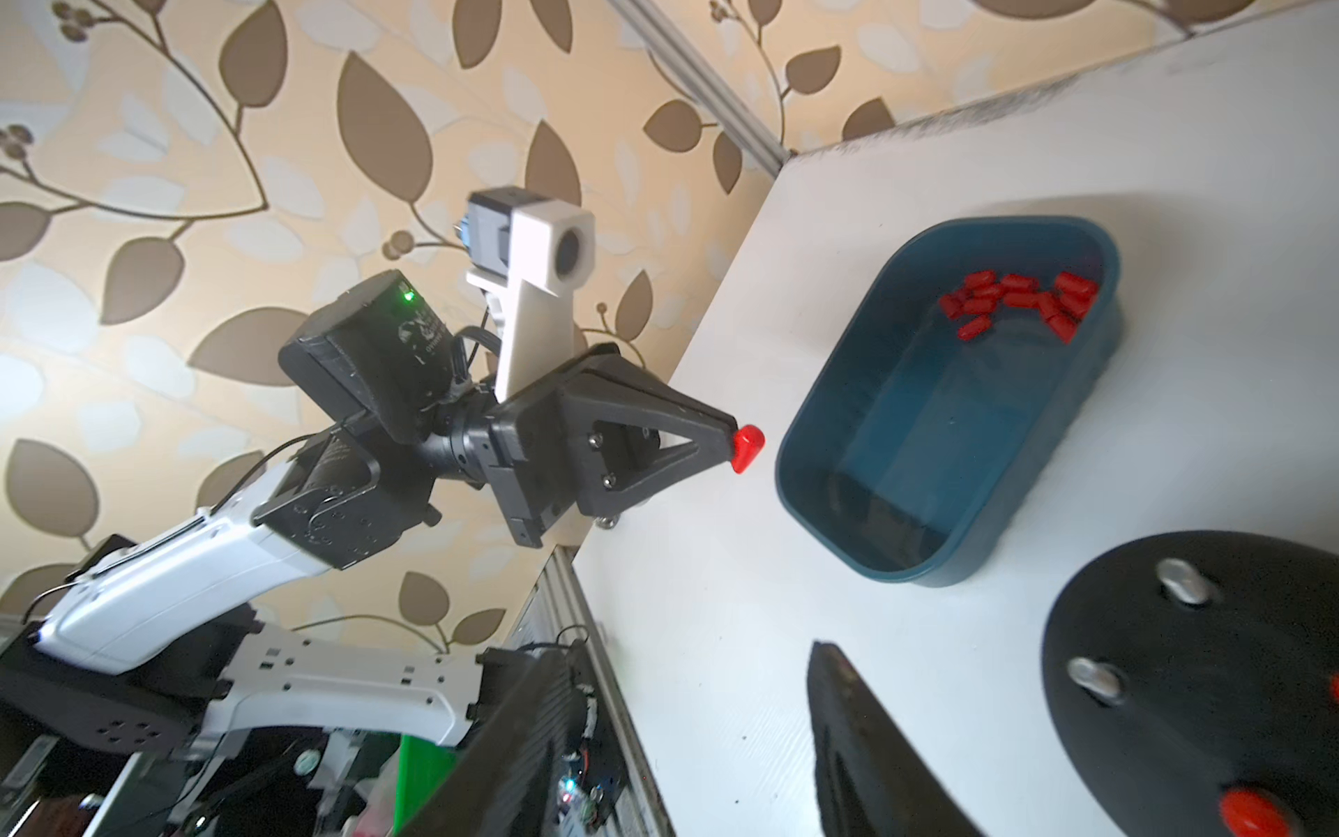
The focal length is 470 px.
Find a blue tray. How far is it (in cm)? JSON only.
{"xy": [927, 428], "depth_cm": 37.7}
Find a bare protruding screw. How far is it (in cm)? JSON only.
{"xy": [1188, 585], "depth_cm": 15.3}
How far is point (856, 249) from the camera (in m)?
0.539
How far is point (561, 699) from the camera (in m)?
0.095
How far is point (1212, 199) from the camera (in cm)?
29.1
